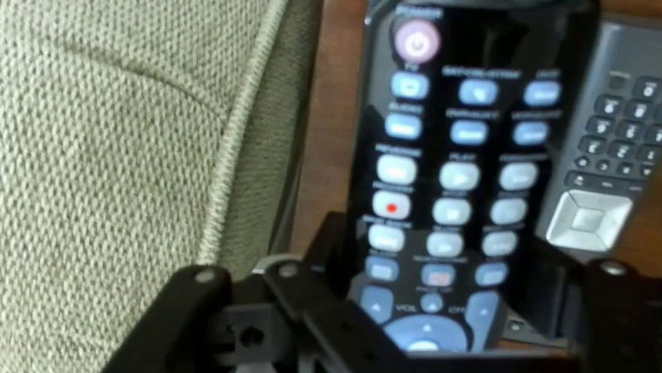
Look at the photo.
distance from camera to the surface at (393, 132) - 121 mm
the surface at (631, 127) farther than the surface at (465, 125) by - 116 mm
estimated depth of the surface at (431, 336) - 148 mm
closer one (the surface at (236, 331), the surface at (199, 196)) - The surface at (236, 331)
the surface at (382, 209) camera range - 131 mm
